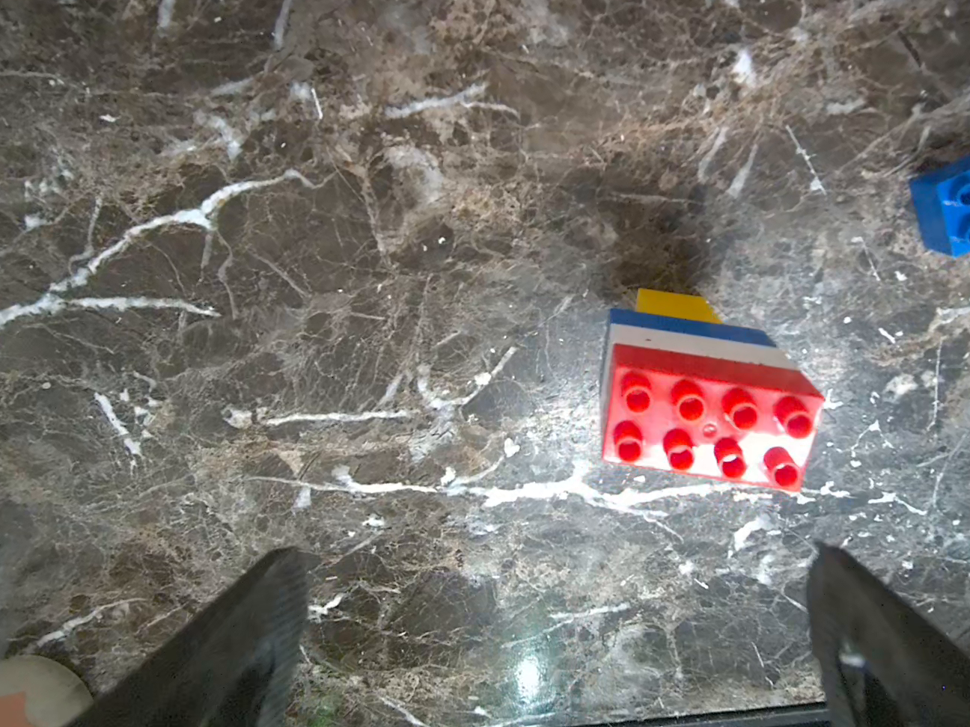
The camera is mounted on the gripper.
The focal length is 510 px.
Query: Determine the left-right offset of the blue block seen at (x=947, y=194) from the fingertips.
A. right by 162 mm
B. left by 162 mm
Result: A. right by 162 mm
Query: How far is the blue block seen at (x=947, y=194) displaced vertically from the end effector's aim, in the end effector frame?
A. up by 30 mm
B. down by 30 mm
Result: A. up by 30 mm
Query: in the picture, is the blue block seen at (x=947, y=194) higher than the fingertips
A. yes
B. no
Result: A. yes
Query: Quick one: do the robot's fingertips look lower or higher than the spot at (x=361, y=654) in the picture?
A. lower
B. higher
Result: B. higher
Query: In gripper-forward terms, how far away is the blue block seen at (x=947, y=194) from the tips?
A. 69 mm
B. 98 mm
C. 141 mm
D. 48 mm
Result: C. 141 mm
